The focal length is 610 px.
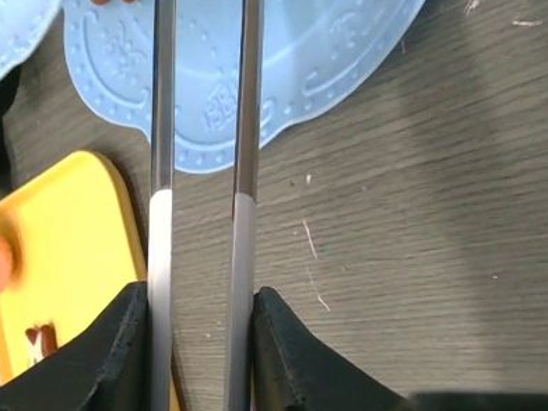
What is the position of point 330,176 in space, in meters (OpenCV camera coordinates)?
(0.021, -0.011, 0.240)

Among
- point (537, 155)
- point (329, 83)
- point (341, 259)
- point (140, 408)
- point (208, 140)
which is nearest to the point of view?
point (140, 408)

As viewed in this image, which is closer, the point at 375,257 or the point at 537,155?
the point at 537,155

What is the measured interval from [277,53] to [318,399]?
0.187 metres

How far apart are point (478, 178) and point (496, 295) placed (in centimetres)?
3.8

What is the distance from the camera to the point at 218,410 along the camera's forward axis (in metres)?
0.300

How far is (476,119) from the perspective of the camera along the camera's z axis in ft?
0.657

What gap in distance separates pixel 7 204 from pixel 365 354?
0.955 ft

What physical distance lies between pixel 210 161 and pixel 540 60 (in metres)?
0.126

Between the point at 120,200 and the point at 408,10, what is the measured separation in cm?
18.8

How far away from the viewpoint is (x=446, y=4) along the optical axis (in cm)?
20.3

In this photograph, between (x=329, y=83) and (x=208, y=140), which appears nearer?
(x=329, y=83)

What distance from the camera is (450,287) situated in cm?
21.2

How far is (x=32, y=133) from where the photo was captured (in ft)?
1.312

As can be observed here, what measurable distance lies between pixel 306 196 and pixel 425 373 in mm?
81

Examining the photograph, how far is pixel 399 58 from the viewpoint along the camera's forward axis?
0.216 meters

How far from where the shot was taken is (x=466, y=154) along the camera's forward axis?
8.02 inches

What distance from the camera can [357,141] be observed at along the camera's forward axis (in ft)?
0.757

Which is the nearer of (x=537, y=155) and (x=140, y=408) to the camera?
(x=140, y=408)

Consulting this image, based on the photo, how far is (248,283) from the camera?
12.8 cm

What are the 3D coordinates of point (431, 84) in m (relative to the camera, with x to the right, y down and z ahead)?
(0.052, -0.040, 0.209)

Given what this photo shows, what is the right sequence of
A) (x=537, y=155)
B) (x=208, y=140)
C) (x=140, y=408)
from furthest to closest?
1. (x=208, y=140)
2. (x=537, y=155)
3. (x=140, y=408)

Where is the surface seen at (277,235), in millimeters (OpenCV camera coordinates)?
(1, 13, 262)
